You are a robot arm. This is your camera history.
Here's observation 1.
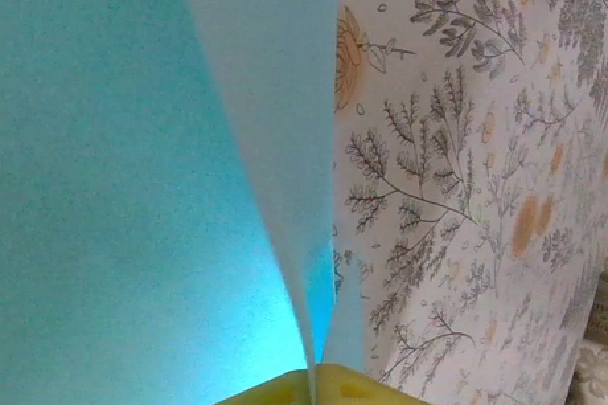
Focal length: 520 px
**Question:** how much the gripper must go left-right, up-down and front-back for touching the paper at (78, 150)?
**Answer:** 4.1 cm to the left, 4.2 cm up, 1.4 cm forward

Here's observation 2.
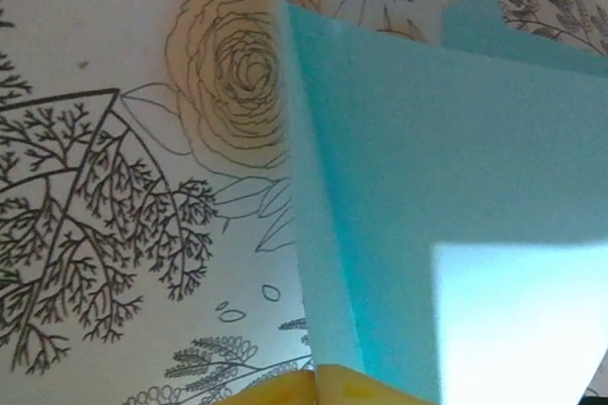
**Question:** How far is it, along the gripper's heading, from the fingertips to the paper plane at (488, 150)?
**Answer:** 4.2 cm

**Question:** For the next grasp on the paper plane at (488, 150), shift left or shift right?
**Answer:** right

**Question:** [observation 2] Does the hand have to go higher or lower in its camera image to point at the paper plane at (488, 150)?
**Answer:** up

